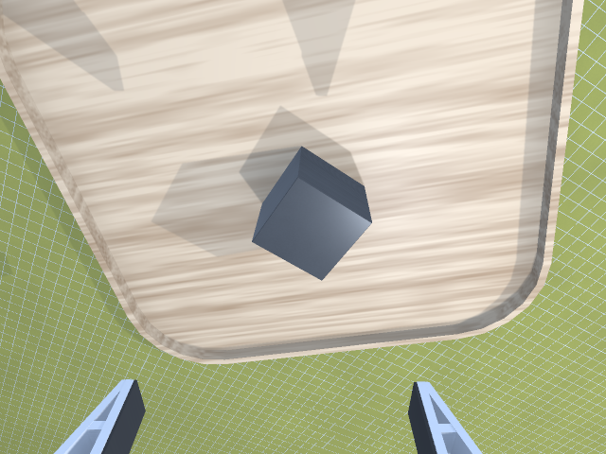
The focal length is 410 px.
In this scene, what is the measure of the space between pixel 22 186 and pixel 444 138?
27.5 cm

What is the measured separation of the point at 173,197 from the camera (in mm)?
273

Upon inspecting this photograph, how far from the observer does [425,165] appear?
0.836ft

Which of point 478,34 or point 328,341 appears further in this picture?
point 328,341

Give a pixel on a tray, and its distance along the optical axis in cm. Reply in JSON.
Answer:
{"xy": [335, 83], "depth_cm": 23.3}

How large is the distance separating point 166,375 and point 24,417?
166 mm

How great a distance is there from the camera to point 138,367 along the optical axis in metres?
0.362

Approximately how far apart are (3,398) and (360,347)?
0.342m

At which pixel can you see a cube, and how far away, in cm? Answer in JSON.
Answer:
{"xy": [312, 215], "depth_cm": 22.1}

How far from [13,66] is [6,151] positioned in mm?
59

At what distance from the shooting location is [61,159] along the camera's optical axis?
0.852ft

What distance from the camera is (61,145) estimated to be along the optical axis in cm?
25.7

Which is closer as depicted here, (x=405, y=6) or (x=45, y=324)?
(x=405, y=6)

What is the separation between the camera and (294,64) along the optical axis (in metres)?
0.228

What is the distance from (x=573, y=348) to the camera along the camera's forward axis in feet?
1.086

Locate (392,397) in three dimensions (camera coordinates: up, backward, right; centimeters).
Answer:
(-15.2, -36.9, 8.0)

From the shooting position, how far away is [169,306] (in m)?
0.321

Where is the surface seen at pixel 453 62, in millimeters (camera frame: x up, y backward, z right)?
(89, -225, 81)

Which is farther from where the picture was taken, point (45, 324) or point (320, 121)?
point (45, 324)
